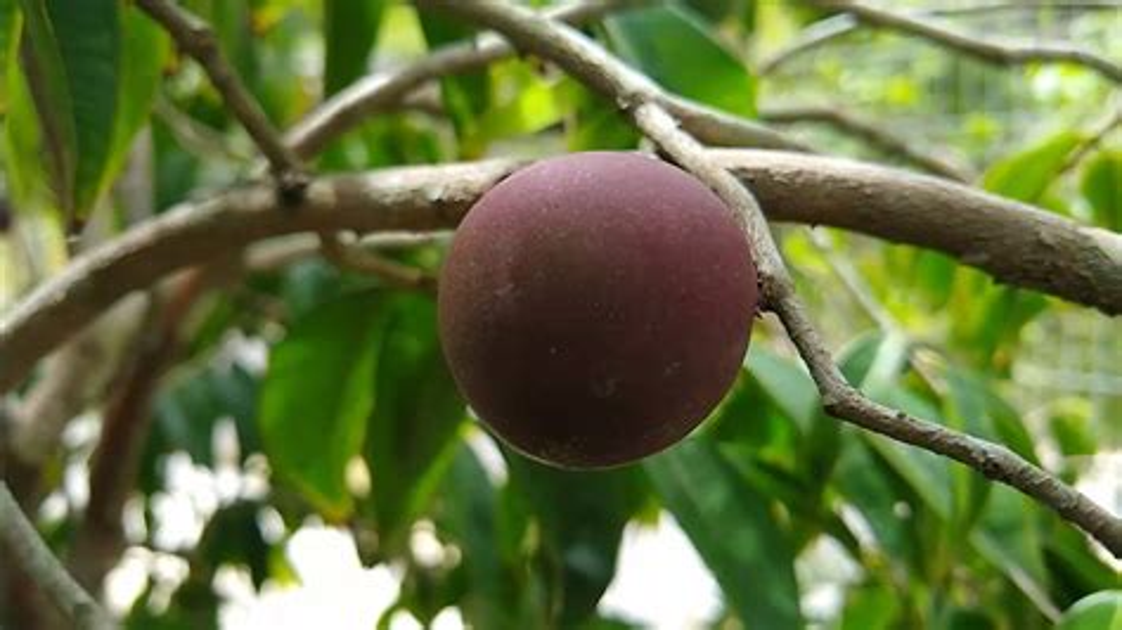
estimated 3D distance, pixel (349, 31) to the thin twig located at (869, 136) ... 12 cm
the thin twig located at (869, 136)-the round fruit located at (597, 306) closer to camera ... the round fruit
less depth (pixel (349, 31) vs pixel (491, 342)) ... pixel (491, 342)
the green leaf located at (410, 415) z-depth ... 38 cm
